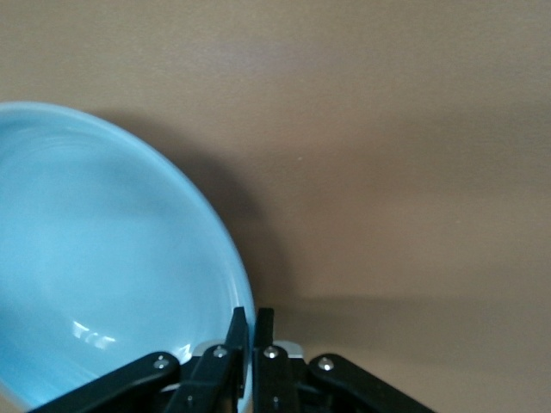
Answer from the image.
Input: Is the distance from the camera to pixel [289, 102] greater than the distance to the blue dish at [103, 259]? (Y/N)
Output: N
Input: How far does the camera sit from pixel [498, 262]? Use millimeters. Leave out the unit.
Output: 132
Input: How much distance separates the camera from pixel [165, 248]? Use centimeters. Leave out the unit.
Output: 16.6
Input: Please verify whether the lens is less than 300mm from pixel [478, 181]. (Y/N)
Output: Y
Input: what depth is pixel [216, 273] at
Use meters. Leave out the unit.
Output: 0.163
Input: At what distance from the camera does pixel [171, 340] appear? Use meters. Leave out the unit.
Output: 0.184
